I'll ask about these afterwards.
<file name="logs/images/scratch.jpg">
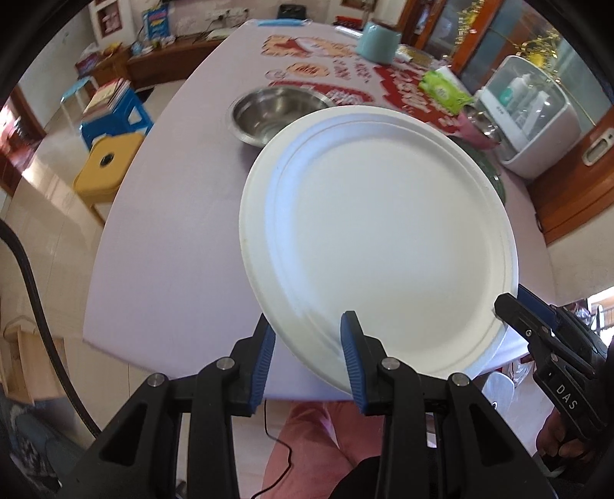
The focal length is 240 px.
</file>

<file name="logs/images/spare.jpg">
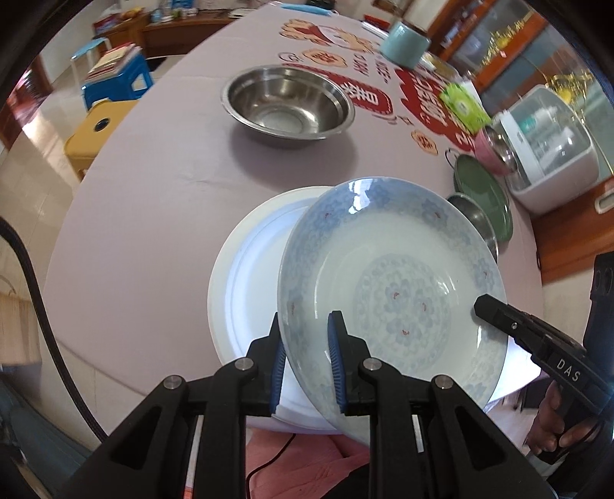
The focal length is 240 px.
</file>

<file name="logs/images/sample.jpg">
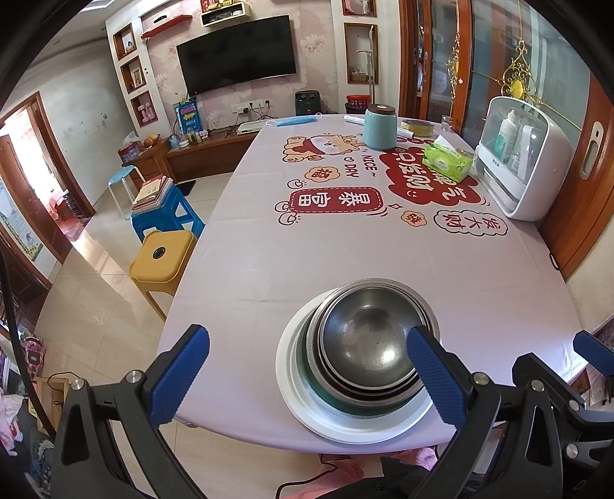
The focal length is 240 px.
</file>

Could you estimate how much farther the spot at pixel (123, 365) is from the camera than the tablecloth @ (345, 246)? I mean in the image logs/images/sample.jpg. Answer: 60.6 centimetres
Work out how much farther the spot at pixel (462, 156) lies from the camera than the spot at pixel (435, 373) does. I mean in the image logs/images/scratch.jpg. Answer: 4.7 centimetres
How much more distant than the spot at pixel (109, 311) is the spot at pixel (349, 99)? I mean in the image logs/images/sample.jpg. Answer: 27.5 centimetres
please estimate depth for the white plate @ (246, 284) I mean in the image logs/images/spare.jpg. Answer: 19.5 centimetres
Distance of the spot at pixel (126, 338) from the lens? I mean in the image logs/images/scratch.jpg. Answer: 19.7 centimetres
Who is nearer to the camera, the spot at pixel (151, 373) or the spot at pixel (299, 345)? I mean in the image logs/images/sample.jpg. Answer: The spot at pixel (151, 373)
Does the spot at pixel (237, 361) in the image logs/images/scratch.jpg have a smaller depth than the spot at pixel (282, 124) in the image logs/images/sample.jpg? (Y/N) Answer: Y
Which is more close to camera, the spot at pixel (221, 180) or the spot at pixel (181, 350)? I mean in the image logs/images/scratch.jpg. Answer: The spot at pixel (181, 350)
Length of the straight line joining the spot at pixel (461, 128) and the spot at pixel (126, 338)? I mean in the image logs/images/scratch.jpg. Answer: 69.8 centimetres
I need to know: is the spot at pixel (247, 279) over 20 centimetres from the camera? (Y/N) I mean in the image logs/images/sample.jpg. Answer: Y
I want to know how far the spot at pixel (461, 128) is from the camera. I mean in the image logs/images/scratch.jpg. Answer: 38.3 centimetres
